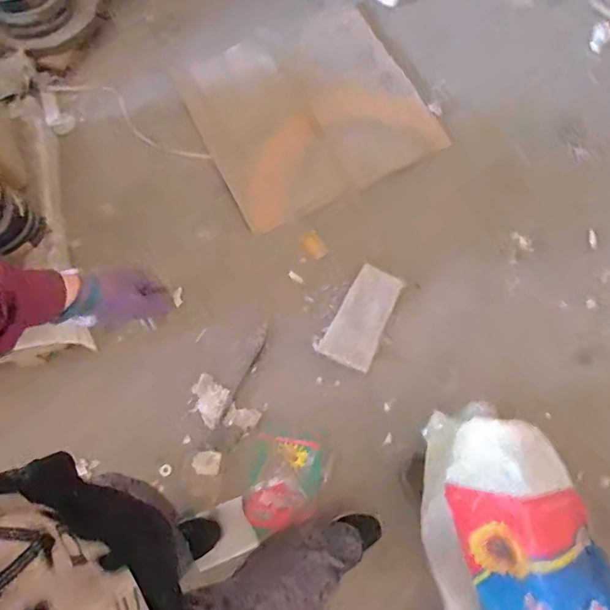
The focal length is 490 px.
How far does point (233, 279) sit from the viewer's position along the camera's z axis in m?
1.500

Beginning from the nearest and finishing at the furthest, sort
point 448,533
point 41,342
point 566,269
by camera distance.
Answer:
point 448,533, point 41,342, point 566,269

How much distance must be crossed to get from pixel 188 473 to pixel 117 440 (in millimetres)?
224

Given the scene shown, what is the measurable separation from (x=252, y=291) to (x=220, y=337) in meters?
0.170

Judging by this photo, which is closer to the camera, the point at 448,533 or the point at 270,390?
the point at 448,533

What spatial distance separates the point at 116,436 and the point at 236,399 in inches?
13.59

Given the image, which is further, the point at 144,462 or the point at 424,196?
the point at 424,196

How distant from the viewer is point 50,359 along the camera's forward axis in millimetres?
1373

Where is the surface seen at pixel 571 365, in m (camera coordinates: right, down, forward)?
(0.764, 0.173, 1.395)

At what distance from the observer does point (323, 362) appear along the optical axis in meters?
1.373

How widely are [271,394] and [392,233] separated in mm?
667

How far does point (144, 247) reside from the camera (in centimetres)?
154.7

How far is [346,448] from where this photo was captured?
4.218ft

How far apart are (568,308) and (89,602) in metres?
1.502

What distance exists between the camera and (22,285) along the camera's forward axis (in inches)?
17.14

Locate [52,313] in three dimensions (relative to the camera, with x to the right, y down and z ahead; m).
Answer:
(-0.243, 0.008, 0.468)

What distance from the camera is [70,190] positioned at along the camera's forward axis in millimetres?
1571

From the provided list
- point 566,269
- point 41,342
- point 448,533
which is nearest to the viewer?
point 448,533

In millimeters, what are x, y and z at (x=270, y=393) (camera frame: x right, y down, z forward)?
(-96, 247, 1354)

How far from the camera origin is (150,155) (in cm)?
161.2

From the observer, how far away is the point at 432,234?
1.595 meters

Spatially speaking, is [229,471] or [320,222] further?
[320,222]

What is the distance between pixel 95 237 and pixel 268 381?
2.414 ft
